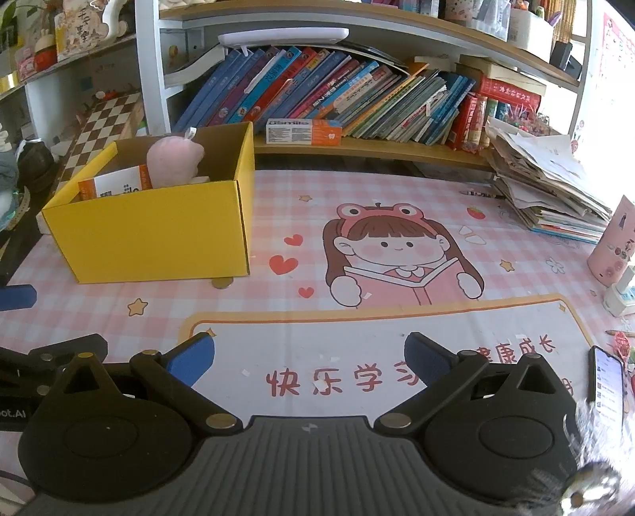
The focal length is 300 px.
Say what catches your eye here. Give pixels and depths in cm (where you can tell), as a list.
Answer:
- orange-and-white carton (115, 184): 31.9 cm
- coin (222, 282): 32.0 cm
- pink plush toy (174, 160): 35.3 cm
- yellow cardboard box (158, 230): 26.9 cm
- phone (607, 381)
- toothpaste box (303, 131): 52.3 cm

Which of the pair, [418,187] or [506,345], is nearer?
[506,345]

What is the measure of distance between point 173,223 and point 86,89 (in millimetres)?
808

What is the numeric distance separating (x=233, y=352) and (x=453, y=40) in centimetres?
71.8

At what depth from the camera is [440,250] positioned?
380mm

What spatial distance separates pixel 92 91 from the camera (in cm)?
60.4

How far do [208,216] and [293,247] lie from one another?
13.1cm

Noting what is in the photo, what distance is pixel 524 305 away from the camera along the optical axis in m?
0.306

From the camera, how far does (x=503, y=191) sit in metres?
0.528

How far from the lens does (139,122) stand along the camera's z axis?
1.639ft

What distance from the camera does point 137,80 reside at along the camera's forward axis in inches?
24.11

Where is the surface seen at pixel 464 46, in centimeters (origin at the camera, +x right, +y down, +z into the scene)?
(35.5, -49.1, 46.2)

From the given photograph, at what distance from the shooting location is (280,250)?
0.368 m

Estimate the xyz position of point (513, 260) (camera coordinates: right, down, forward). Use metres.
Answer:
(0.314, -0.006, 0.373)

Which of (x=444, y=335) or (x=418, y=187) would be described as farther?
(x=418, y=187)

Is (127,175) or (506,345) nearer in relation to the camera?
(506,345)

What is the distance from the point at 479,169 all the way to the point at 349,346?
0.542 metres

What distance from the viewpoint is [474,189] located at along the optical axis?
53.7 cm
